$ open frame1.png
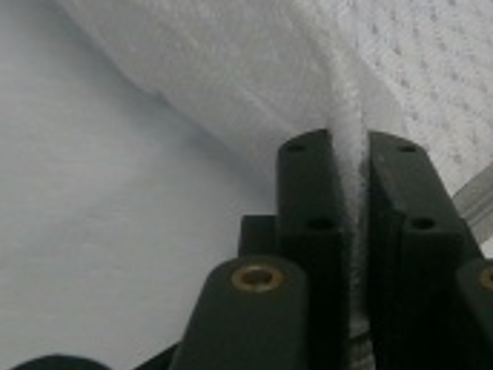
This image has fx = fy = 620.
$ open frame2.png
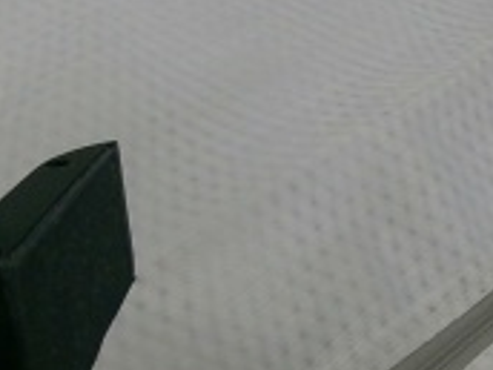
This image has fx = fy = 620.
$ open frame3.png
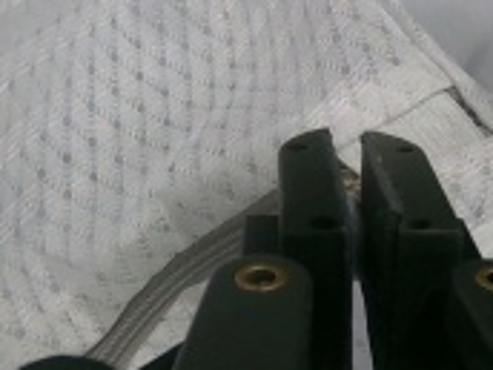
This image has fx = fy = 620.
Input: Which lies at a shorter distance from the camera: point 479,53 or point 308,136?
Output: Should be point 308,136.
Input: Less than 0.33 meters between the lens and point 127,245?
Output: Yes
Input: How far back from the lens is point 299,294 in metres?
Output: Roughly 0.073 meters.
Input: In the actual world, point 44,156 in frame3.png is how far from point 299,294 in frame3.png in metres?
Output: approx 0.096 meters
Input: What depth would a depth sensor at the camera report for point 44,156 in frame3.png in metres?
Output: About 0.151 meters.
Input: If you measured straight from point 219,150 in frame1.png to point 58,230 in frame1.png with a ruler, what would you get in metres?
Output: approx 0.038 meters
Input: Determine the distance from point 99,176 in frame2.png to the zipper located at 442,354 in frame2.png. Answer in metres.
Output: Close to 0.118 meters.
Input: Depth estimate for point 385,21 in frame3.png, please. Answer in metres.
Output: 0.151 meters or so.
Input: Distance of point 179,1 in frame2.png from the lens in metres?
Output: Roughly 0.241 meters.
